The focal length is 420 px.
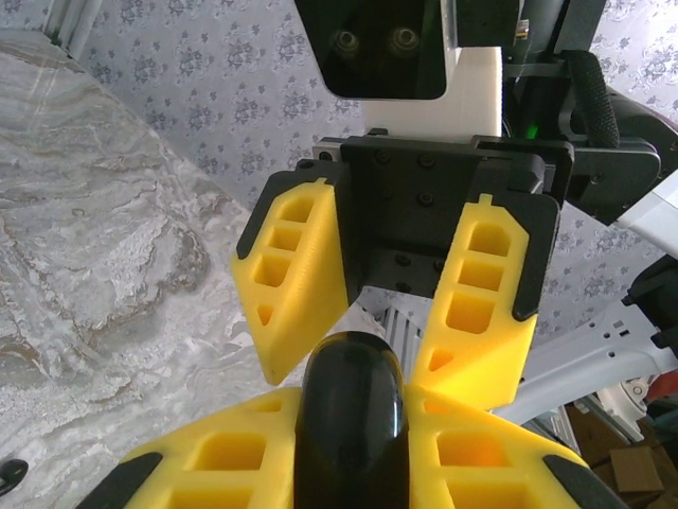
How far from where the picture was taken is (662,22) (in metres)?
0.547

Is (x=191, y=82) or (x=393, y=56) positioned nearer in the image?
(x=393, y=56)

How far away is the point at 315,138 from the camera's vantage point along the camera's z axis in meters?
0.690

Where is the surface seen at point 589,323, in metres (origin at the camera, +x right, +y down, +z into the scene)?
(0.242, 0.068, 0.406)

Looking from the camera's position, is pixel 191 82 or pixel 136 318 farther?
pixel 191 82

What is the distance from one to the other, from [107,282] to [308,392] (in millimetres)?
428

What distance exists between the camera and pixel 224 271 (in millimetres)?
557

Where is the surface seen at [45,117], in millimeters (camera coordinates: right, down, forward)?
(-377, -174, 518)

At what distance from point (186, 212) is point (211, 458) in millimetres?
561

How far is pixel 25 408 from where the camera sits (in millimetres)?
315

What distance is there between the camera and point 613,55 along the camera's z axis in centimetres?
57.3

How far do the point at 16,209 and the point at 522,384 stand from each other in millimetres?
541

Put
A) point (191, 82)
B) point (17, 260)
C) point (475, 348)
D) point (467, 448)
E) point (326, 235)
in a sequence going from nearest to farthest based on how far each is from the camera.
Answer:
point (467, 448) → point (475, 348) → point (326, 235) → point (17, 260) → point (191, 82)

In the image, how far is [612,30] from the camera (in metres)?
0.561

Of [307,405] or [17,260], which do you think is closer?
[307,405]

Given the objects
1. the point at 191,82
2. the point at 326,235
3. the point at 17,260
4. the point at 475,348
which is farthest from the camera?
the point at 191,82

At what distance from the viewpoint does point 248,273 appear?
0.424 feet

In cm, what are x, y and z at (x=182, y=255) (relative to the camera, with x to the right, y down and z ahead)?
(-20.5, 0.0, 52.6)

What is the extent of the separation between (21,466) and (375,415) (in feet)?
1.097

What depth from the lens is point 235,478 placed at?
57mm

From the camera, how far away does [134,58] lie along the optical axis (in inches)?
27.10

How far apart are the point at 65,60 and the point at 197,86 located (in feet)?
0.618

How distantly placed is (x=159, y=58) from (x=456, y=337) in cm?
74.9
